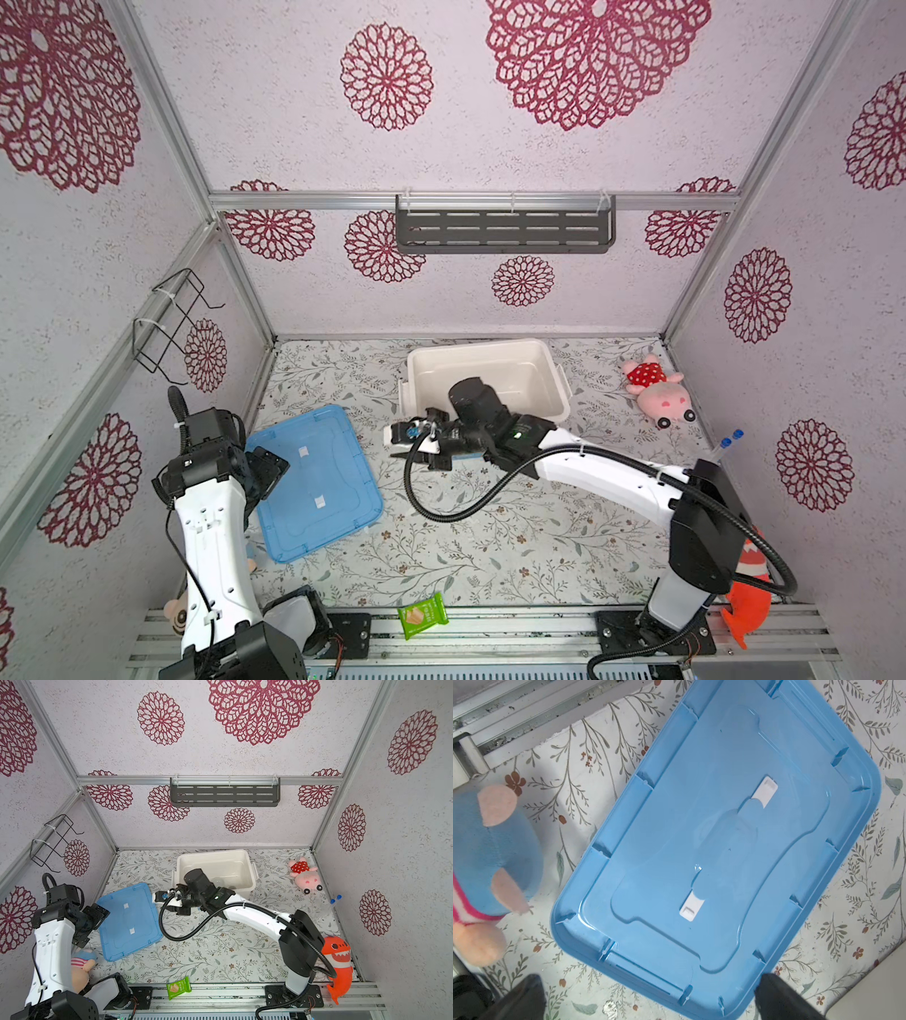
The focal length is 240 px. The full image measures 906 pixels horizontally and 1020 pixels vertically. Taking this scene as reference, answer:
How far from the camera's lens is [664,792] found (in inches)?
9.26

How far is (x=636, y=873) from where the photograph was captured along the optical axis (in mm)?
238

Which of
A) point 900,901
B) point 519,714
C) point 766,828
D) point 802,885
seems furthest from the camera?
point 900,901

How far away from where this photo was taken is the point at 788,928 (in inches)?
11.92

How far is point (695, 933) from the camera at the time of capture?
0.269 m

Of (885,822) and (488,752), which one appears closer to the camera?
(488,752)

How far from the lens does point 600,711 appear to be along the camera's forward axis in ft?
0.699

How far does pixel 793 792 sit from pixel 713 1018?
10.12 inches

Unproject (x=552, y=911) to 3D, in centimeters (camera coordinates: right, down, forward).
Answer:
(-11.5, 5.2, 20.7)

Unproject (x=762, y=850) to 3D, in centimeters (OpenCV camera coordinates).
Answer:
(9.0, 0.0, 27.9)

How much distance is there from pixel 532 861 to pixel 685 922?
0.535 ft

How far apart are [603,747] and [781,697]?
18.8 cm

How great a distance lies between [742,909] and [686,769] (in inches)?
6.15

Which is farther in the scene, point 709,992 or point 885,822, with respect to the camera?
point 885,822

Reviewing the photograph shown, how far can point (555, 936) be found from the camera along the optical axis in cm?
21.2

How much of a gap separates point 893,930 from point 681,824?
0.345 meters

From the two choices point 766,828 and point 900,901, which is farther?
point 900,901

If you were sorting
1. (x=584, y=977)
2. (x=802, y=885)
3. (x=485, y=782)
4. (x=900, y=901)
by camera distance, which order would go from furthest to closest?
(x=900, y=901)
(x=802, y=885)
(x=584, y=977)
(x=485, y=782)

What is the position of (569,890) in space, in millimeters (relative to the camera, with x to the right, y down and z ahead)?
(-106, 36, 222)

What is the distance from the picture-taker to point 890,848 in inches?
13.59

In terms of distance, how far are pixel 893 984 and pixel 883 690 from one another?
33.0 centimetres

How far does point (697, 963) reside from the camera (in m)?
0.274

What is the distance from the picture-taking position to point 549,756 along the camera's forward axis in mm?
205
